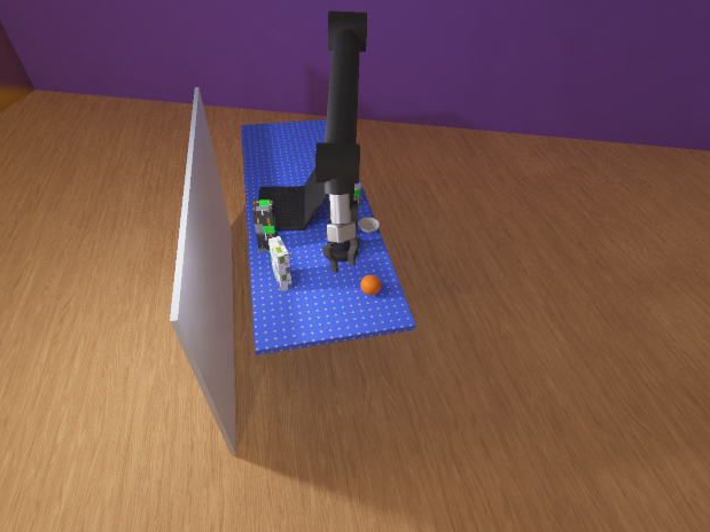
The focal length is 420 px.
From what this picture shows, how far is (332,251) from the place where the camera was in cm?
104.8

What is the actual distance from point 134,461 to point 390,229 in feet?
6.494

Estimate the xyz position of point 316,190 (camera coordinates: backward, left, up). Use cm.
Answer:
(-178.1, 16.7, 31.8)

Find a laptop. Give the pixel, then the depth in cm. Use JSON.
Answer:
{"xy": [295, 203], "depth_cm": 187.0}

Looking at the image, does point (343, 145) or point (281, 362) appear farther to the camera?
point (281, 362)

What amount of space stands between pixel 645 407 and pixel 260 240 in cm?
201.6

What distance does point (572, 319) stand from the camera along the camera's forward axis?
2.455m

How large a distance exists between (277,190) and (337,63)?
91.7cm

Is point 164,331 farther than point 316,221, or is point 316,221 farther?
point 164,331

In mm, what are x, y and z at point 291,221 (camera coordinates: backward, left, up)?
(-1780, 268, 187)

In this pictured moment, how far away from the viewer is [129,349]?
220.2 cm

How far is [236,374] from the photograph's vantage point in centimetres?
212.4

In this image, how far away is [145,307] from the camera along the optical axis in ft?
7.851

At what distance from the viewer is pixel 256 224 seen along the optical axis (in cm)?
156.1

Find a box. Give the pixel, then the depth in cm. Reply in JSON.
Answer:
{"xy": [264, 223], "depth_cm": 156.0}

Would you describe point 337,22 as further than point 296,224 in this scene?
No

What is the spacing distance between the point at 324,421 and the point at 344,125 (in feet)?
4.698

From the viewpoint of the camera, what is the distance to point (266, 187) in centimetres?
194.6

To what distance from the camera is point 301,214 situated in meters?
1.814
